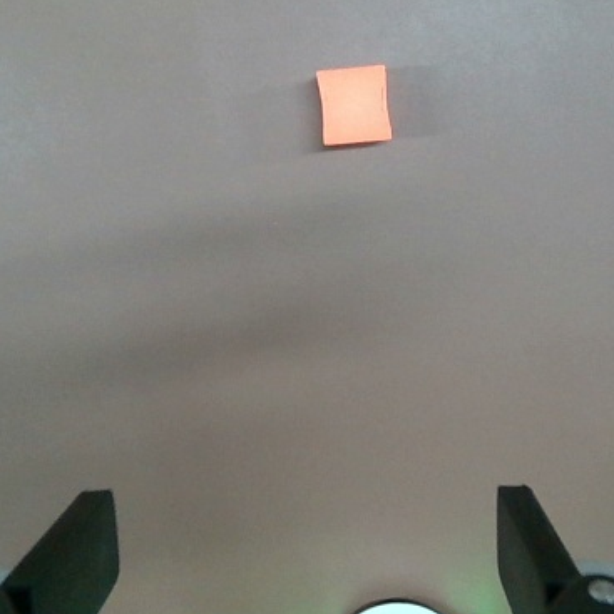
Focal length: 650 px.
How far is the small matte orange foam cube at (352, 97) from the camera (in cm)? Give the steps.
True size ≈ 6.7 cm
Endpoints: (350, 67), (357, 142)
Apparent size = √((357 - 350)² + (142 - 67)²) = 75 px
Distance from the camera = focal length · true size / apparent size = 650 · 6.7 / 75 = 58.1 cm
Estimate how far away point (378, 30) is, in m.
0.592
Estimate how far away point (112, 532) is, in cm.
14.8
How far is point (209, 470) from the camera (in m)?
0.701
